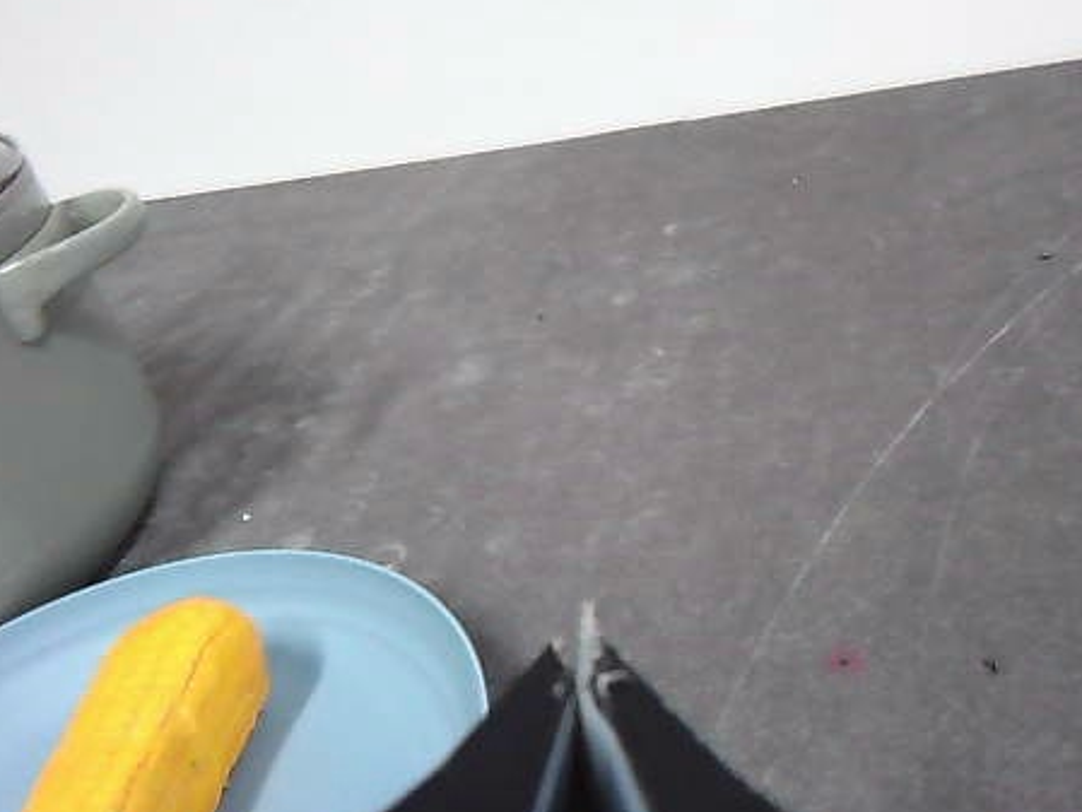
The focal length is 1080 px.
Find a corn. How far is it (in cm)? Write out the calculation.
Pixel: (143, 743)
Opposite edges: (69, 728), (218, 803)
Size in pixels = √((218 − 69)² + (803 − 728)²) = 167 px
Physical size ≈ 4.1 cm
Depth = focal length × physical size ÷ size in pixels = 1080 × 4.1 ÷ 167 = 26.5 cm
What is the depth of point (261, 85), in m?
0.771
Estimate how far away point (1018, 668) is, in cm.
27.9
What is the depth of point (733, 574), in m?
0.333
